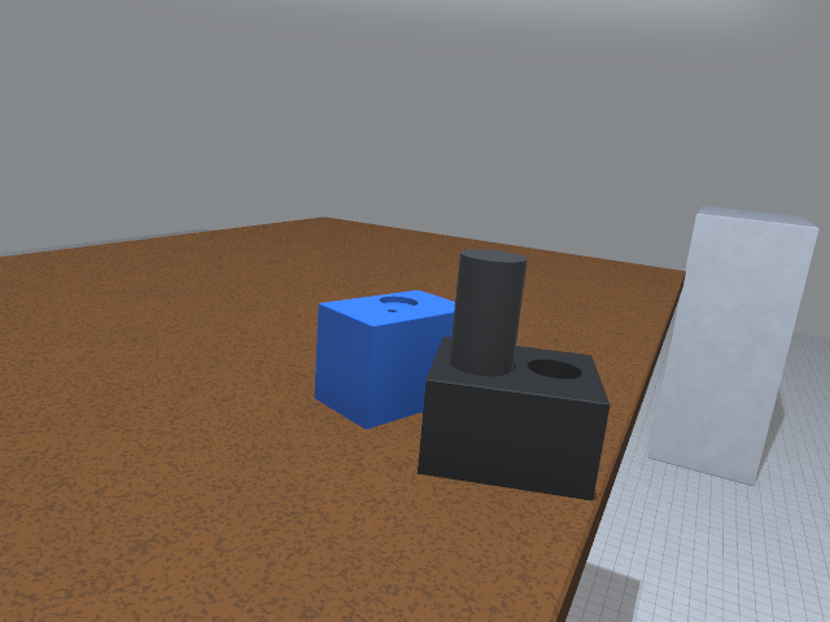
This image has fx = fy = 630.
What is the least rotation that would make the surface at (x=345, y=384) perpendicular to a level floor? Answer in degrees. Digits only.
0
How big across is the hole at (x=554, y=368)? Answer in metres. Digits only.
0.03
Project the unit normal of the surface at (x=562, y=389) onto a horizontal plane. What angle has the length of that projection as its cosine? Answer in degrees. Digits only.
90
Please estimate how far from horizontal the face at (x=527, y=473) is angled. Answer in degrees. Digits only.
90
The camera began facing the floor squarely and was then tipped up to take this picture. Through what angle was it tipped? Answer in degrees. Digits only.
75
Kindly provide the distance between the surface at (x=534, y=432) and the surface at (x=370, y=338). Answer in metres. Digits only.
0.11
